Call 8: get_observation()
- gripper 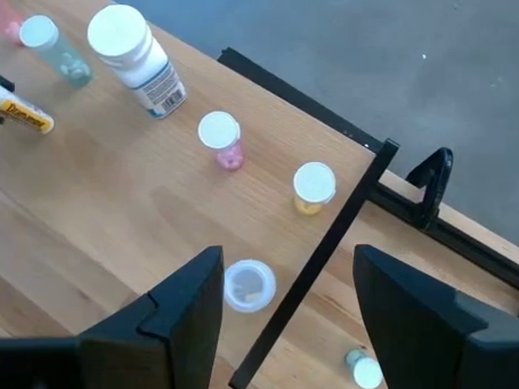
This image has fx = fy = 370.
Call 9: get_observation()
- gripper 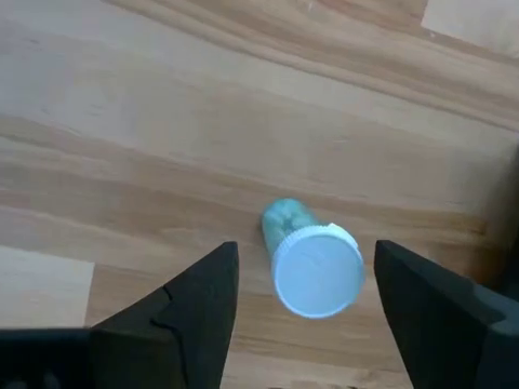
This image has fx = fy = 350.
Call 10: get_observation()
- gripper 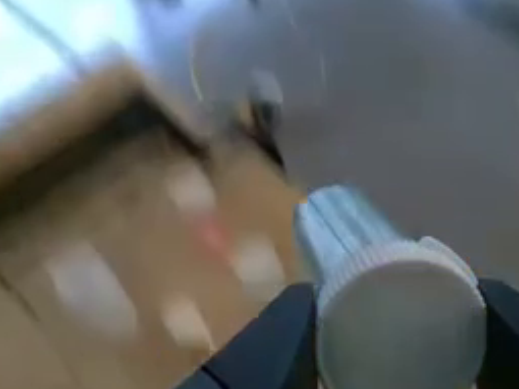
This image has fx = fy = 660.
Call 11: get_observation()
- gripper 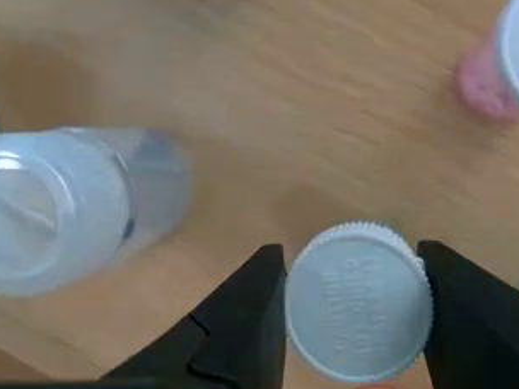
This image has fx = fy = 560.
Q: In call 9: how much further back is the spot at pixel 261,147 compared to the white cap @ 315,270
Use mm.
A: Around 56 mm, I think.
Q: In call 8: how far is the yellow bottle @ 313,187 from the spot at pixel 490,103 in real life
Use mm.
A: My estimate is 1394 mm.
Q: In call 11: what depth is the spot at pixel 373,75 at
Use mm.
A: About 154 mm from the camera.
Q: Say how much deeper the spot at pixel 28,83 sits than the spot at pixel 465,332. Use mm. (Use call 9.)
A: 80 mm.
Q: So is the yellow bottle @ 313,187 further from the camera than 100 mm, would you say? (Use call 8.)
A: Yes.
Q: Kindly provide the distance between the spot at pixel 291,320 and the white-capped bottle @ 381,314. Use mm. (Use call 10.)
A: 14 mm or so.
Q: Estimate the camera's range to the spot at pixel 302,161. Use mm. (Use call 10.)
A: I'd estimate 1884 mm.
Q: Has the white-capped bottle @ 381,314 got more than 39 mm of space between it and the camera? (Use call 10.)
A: Yes.
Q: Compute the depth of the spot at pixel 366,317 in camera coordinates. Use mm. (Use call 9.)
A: I'd estimate 175 mm.
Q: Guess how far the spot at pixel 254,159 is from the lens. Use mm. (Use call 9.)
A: Roughly 155 mm from the viewpoint.
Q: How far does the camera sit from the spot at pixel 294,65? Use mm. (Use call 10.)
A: The depth is 2175 mm.
